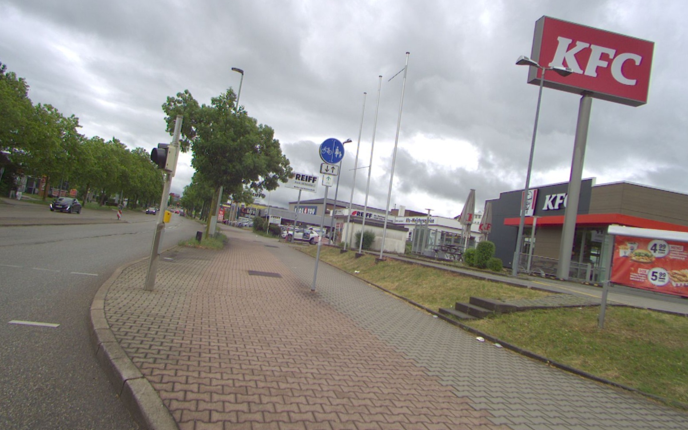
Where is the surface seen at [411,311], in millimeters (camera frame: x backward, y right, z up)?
(-9247, 1404, -1937)

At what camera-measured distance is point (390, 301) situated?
1024 centimetres

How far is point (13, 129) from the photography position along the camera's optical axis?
3865 centimetres

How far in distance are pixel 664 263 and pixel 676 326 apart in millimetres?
1588

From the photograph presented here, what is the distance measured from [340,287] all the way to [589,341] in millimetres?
6137

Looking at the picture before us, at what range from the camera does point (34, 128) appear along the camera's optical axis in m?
38.7

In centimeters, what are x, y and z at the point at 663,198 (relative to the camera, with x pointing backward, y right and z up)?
(-2346, 1636, 82)

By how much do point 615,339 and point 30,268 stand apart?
34.0 feet

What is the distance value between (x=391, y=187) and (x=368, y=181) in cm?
334

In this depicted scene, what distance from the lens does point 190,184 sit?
5221 cm

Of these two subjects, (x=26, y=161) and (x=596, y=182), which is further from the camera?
(x=26, y=161)

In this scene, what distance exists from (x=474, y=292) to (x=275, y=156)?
20.0 meters

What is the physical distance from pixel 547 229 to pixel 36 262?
91.0 feet

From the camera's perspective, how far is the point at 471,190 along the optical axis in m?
26.7

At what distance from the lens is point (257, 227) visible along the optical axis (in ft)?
207

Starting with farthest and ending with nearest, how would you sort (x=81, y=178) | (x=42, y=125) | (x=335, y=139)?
(x=81, y=178), (x=42, y=125), (x=335, y=139)

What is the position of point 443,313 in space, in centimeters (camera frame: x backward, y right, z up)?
(-887, 197, -190)

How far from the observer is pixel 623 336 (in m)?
7.09

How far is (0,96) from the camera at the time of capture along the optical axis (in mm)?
36136

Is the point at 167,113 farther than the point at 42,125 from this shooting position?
No

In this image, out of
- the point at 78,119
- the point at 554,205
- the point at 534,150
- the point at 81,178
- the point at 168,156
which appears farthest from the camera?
the point at 81,178

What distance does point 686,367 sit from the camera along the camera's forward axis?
19.5 ft

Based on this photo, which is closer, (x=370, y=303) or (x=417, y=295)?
(x=370, y=303)
